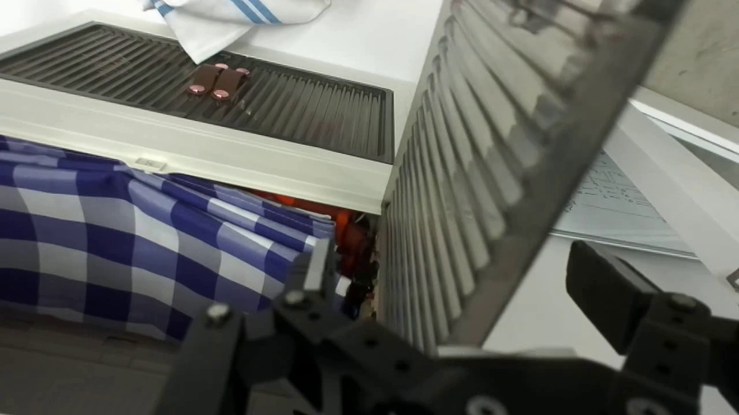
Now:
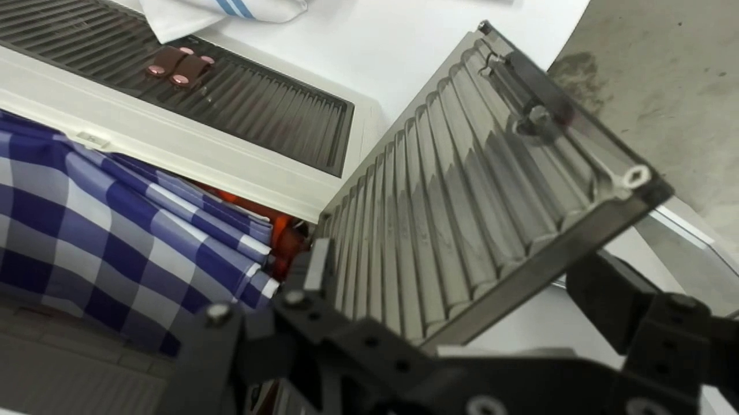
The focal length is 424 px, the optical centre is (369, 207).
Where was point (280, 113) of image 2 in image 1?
[321, 111]
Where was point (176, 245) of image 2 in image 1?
[243, 256]
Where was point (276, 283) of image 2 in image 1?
[348, 281]
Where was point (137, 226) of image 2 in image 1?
[204, 242]
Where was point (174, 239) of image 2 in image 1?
[240, 250]
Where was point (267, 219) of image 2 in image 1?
[328, 217]
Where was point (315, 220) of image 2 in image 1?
[377, 211]
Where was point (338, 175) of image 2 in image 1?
[391, 162]
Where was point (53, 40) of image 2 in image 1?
[99, 78]
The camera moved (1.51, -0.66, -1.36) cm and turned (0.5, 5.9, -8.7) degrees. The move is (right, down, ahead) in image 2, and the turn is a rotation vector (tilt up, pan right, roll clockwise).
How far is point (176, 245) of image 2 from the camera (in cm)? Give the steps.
Same point in image 1: (243, 256)
Lens distortion: small
With the camera's turn undone = (243, 256) rotated by (-0.5, -5.9, 8.7) degrees = (187, 238)
Disparity in x = 187 - 176 = 11 px
Pixels from centre = 187 - 369 = -182 px
Depth = (focal length · move right - pixels from centre · move ahead) / disparity = (424 · 1.51 - (-182) · (-1.36)) / 11 = (640.24 - 247.52) / 11 = 392.72 / 11 = 35.7 cm
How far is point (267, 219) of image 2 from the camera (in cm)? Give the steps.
Same point in image 1: (328, 217)
Lens distortion: small
With the camera's turn undone = (328, 217) rotated by (-0.5, -5.9, 8.7) degrees = (282, 211)
Disparity in x = 282 - 267 = 15 px
Pixels from centre = 282 - 369 = -87 px
Depth = (focal length · move right - pixels from centre · move ahead) / disparity = (424 · 1.51 - (-87) · (-1.36)) / 15 = (640.24 - 118.32) / 15 = 521.92 / 15 = 34.8 cm
